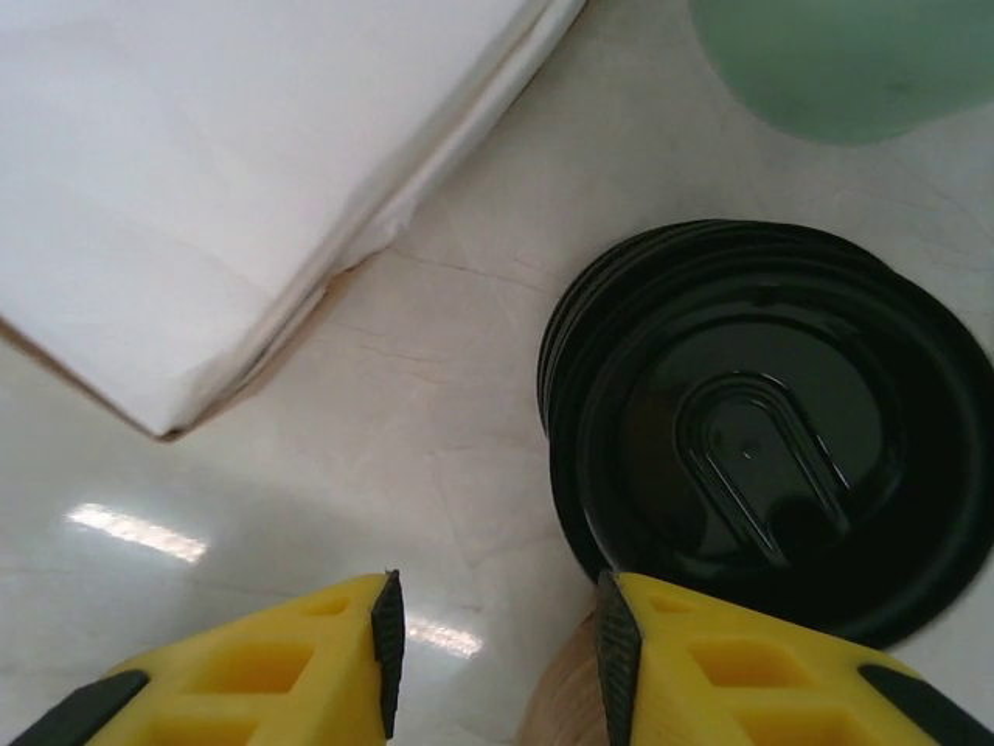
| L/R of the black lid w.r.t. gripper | right |
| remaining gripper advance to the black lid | 0.055 metres |
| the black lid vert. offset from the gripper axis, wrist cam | 0.003 metres up |
